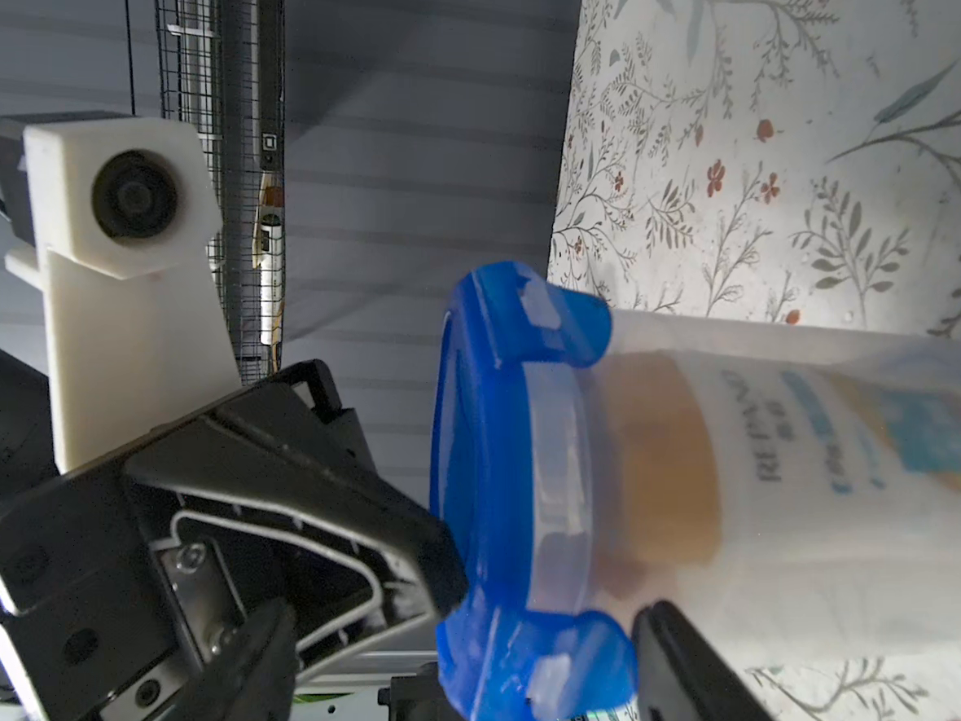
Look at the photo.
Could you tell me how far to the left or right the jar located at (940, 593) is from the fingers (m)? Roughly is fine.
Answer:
From here, 0.10 metres right.
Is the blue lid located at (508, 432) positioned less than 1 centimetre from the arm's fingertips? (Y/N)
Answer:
N
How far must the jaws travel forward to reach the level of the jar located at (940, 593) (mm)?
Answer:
Still 16 millimetres.
